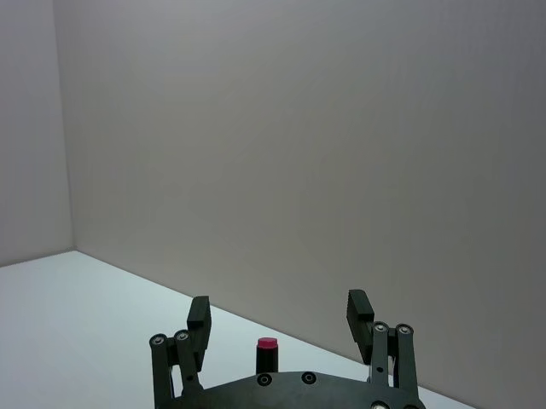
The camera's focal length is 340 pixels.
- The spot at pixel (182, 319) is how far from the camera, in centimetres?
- Roughly 53cm.
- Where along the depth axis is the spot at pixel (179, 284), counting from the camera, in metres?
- The camera is 0.63m from the spot at pixel (179, 284).
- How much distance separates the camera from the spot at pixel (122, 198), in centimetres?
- Estimated at 69cm.
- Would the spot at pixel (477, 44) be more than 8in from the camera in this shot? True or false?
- True.
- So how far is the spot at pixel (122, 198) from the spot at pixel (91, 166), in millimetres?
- Estimated: 122mm.
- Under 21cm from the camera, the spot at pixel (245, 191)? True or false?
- False.
